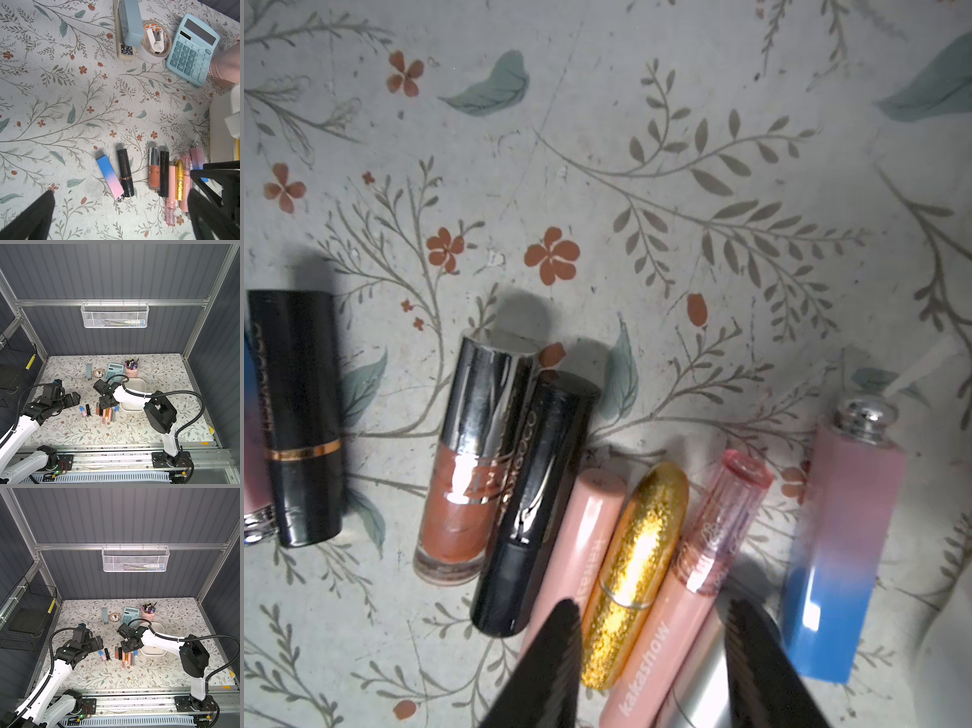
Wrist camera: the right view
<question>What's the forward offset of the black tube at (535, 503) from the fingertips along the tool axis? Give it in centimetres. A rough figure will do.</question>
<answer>4 centimetres</answer>
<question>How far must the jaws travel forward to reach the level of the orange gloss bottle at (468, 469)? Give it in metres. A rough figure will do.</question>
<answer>0.05 metres</answer>
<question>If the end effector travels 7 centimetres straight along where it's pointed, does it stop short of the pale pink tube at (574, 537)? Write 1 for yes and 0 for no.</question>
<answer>0</answer>
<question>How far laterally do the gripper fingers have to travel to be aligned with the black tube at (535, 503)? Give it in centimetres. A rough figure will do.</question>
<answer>Left: 4 centimetres</answer>
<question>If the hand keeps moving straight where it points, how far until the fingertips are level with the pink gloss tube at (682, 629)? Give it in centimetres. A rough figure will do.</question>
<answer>3 centimetres</answer>
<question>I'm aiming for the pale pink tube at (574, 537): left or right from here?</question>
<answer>Left</answer>
